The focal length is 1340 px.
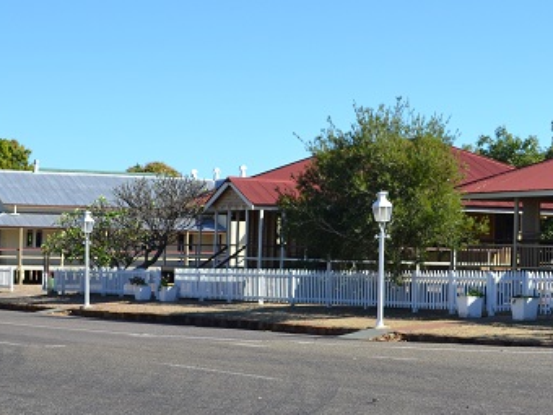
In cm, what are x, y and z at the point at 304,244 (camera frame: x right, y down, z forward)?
(68, 89, 3181)

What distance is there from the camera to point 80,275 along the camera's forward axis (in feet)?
137

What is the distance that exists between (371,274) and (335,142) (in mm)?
3273

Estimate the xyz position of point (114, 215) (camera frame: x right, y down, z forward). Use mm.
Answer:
(-5313, 267, 44146)

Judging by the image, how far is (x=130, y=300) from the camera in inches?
1513

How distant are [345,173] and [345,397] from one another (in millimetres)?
17995

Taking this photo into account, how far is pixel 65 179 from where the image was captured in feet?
218

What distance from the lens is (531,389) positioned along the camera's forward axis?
43.0 feet

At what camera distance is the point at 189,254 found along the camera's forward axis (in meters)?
58.0

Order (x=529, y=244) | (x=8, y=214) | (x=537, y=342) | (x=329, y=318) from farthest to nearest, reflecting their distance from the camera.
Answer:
1. (x=8, y=214)
2. (x=529, y=244)
3. (x=329, y=318)
4. (x=537, y=342)

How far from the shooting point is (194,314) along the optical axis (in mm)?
31386

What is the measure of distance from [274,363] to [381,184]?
13.5 metres

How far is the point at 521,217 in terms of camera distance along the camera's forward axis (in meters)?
38.3

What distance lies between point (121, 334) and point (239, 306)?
9.67 meters

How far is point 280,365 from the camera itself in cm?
1643

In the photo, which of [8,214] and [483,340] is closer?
[483,340]

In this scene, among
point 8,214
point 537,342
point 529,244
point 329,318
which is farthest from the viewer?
point 8,214

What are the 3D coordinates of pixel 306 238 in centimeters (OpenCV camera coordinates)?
(70, 72, 3109)

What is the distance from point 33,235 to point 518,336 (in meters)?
40.7

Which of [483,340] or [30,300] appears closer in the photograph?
[483,340]

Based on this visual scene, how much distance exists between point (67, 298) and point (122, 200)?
6436mm

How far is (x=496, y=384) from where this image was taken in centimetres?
1363

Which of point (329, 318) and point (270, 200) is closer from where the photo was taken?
point (329, 318)
